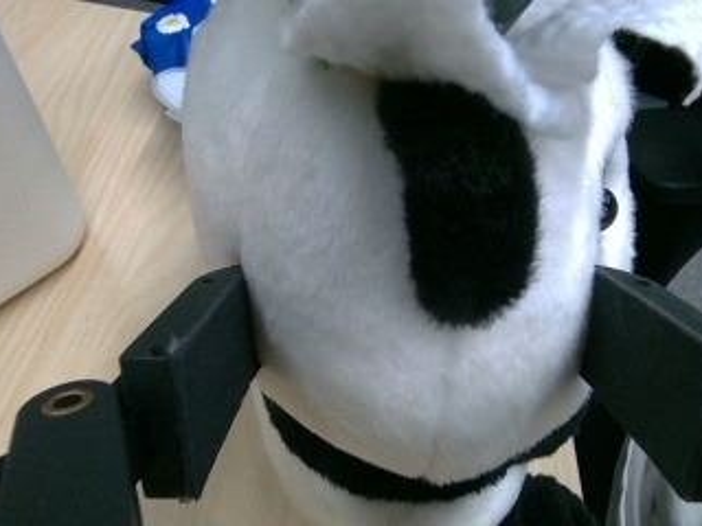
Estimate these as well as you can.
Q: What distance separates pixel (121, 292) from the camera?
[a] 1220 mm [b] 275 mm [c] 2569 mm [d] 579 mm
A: [b]
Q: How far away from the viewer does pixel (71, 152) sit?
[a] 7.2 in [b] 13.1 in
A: [b]
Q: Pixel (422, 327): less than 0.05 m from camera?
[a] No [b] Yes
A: [a]
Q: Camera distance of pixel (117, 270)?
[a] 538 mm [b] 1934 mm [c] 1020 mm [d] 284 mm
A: [d]
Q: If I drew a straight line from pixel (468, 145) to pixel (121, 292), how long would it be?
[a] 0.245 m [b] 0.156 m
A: [a]
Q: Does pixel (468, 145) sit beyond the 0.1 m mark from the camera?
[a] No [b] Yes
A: [a]
